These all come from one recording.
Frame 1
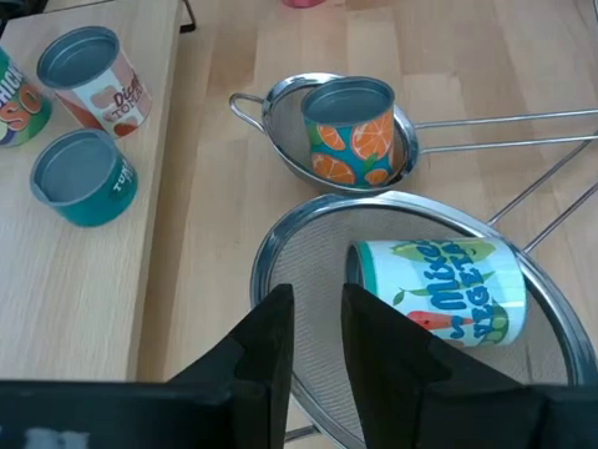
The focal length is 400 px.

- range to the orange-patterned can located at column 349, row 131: 26.8 cm.
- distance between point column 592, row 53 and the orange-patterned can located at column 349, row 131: 25.7 cm.
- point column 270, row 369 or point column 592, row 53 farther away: Point column 592, row 53.
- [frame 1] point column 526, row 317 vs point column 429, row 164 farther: Point column 429, row 164.
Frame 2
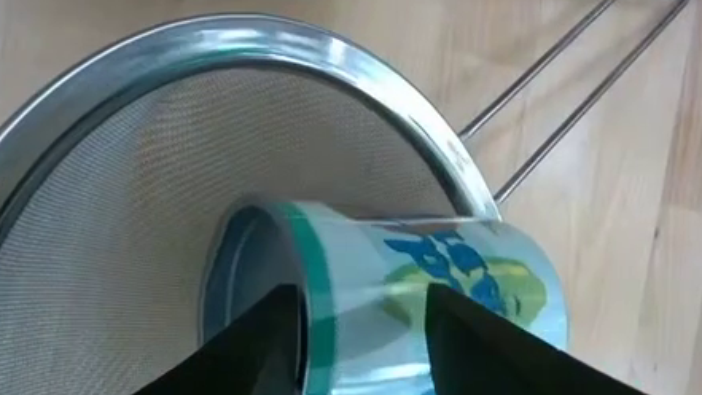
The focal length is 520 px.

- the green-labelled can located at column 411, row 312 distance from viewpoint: 11.1 cm.
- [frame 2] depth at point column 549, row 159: 23.2 cm.
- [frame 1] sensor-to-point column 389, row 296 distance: 21.4 cm.
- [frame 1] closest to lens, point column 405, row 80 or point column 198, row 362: Point column 198, row 362.
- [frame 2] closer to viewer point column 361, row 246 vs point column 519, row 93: Point column 361, row 246.
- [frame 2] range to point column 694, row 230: 28.3 cm.
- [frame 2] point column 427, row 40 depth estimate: 19.9 cm.
